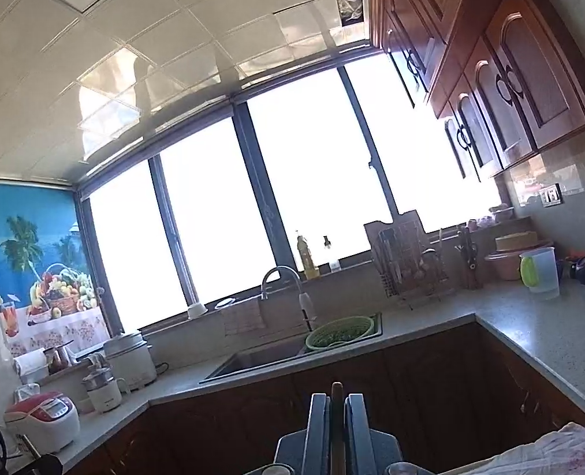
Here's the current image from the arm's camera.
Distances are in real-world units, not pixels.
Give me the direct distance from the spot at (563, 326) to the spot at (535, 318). 0.14 m
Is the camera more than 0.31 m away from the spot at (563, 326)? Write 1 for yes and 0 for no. 1
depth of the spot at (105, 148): 2.21 m
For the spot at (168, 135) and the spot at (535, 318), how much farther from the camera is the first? 1.41 m
